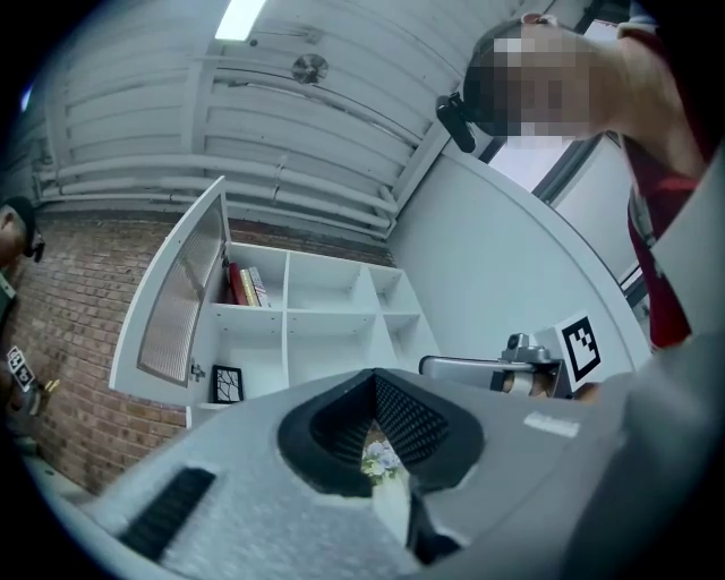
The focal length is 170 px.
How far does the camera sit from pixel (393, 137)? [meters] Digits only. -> 1.204
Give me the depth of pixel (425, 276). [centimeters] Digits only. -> 136.4
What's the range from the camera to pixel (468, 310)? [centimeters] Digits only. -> 102.0
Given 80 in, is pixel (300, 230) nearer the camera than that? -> yes
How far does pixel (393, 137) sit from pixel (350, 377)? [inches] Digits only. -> 70.1
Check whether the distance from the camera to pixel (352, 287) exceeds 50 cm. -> yes
